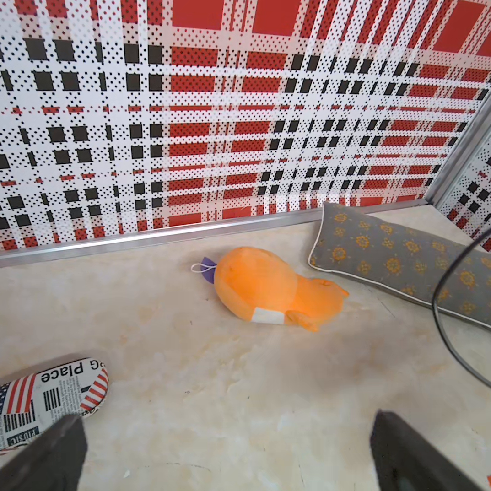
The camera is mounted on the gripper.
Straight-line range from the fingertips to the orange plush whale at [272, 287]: 326 millimetres.
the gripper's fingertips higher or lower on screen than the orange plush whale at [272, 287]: Lower.
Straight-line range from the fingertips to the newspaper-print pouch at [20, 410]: 320 millimetres.
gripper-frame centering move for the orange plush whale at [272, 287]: Right: 62 millimetres and down: 136 millimetres.
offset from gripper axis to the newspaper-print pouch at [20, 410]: Left: 211 millimetres and down: 187 millimetres.
